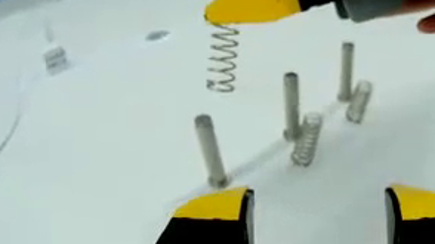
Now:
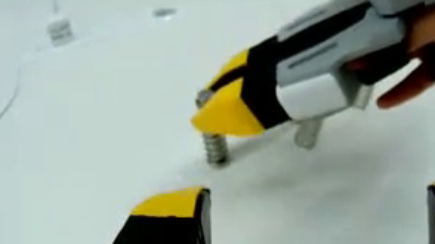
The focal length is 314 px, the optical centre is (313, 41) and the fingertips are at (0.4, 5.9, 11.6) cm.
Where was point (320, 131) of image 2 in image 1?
[316, 145]
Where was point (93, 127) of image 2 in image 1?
[97, 155]
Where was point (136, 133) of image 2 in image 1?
[139, 159]
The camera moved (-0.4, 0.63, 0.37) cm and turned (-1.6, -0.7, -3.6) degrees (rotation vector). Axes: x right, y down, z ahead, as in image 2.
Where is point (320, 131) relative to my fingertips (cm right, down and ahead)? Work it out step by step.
Same point in image 1: (316, 145)
Lens distortion: small
Without the rotation = (316, 145) rotated by (1.6, 0.7, 3.6) degrees = (314, 135)
Parallax in x = 314 - 320 = -6 px, too small to triangulate
Depth by eye ≈ 24.3 cm
Right of the camera = (x - centre x) * depth / focal length = (320 - 313) * 24.3 / 314 = 0.5 cm
Down from the camera = (y - centre y) * depth / focal length = (131 - 41) * 24.3 / 314 = 7.0 cm
From the fingertips = (right, down, depth) - fingertips = (0.5, 7.0, 24.3) - (0.4, 5.9, 11.6) = (0.1, 1.1, 12.7) cm
Between the fingers? no
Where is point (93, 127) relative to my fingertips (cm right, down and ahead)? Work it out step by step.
Same point in image 1: (97, 155)
Lens distortion: too large to triangulate
Depth by eye ≈ 21.2 cm
Right of the camera ≈ -18.7 cm
Down from the camera ≈ 7.3 cm
From the fingertips = (right, down, depth) - fingertips = (-18.7, 7.3, 21.2) - (0.4, 5.9, 11.6) = (-19.1, 1.4, 9.6) cm
Between the fingers? no
